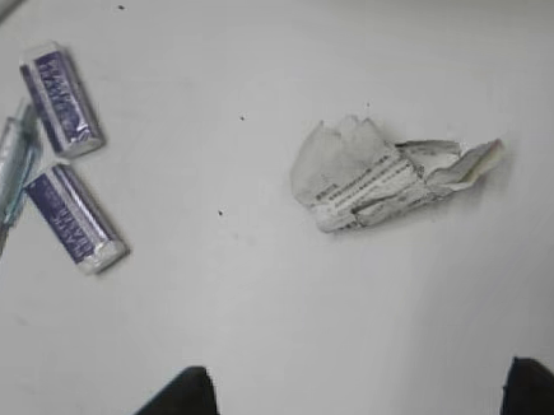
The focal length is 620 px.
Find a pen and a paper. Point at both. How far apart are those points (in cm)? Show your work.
Pen: at (1, 204), depth ≈ 29.1 cm
Paper: at (355, 178), depth ≈ 27.4 cm
Offset across the image ≈ 16.4 cm
Depth offset = 29.1 − 27.4 = 1.7 cm
Total distance = √(offset across the image² + depth offset²) = √(16.4² + 1.7²) = 16.5 cm
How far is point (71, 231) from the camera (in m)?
0.280
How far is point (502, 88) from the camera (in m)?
0.282
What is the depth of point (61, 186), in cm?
28.0
